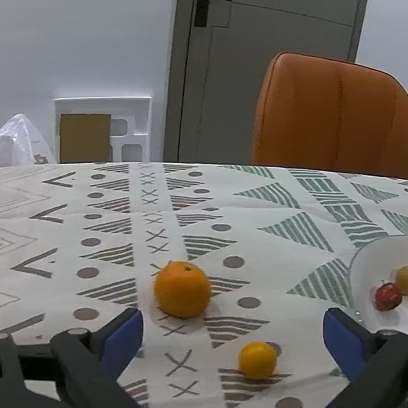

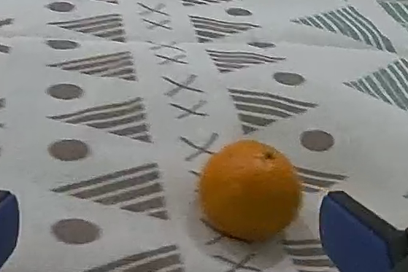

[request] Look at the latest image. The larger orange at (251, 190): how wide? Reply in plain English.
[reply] Width-wise, the larger orange at (251, 190) comes in at 44 mm.
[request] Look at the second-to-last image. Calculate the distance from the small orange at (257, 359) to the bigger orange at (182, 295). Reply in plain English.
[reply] The 3D distance between the small orange at (257, 359) and the bigger orange at (182, 295) comes to 71 mm.
